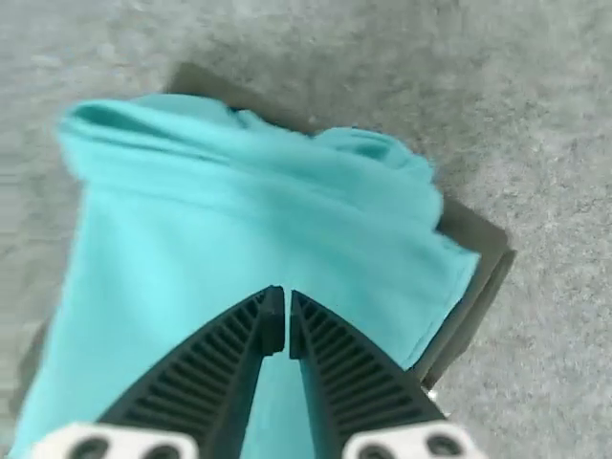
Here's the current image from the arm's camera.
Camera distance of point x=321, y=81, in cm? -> 22.4
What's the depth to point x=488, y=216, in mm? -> 235
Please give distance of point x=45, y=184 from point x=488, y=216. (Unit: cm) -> 23.2
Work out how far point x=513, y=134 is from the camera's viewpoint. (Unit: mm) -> 232
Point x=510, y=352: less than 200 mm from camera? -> No
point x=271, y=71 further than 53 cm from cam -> No
